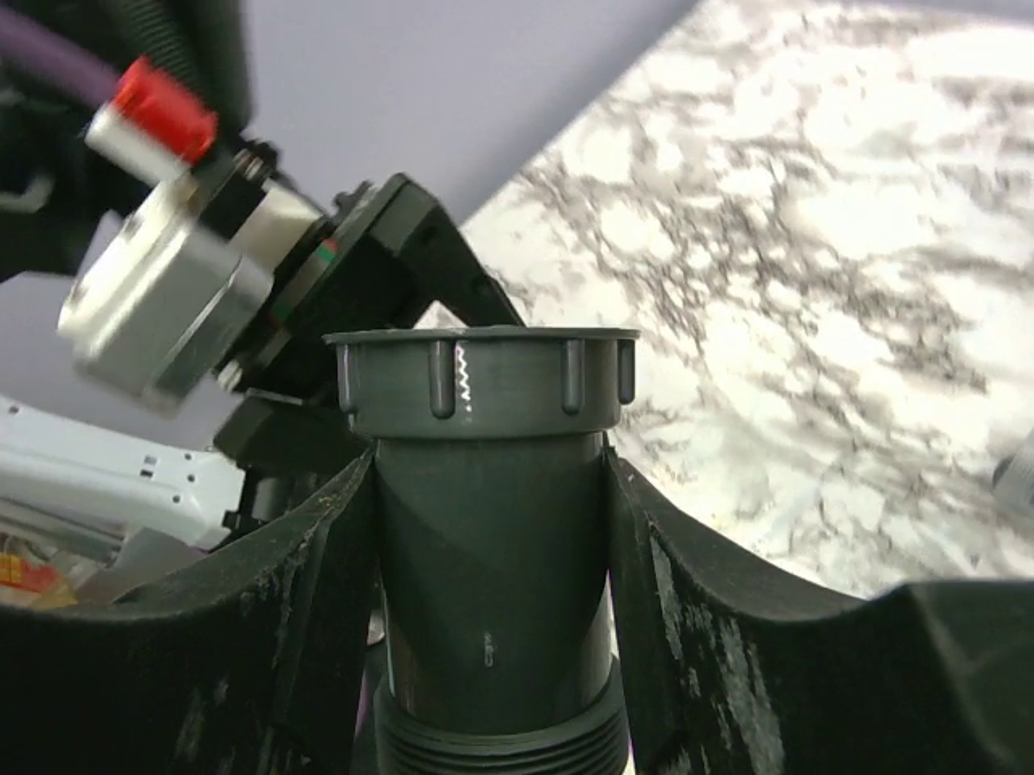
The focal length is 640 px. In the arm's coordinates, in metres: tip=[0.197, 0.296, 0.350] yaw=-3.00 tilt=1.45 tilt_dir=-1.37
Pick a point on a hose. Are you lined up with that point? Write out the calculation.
Hose: at (49, 57)
Spot straight below the gripper: (495, 474)
Offset right in the picture ~ -0.104 m
Offset up in the picture ~ 0.120 m
Picture right, in the arm's axes = (cos(yaw), sin(yaw)) = (cos(-3.00), sin(-3.00)) = (-0.990, -0.141)
Picture up, in the arm's axes = (-sin(yaw), cos(yaw)) = (0.141, -0.990)
Move = offset right * picture right + offset up * picture up = -0.104 * (-0.990, -0.141) + 0.120 * (0.141, -0.990) = (0.120, -0.104) m
Goal = tip + move = (0.197, 0.296) + (0.120, -0.104) = (0.317, 0.192) m
Length of the move = sqrt(0.120**2 + (-0.104)**2) = 0.159 m
Lined up (within 0.02 m)? 0.159 >= 0.02, so no
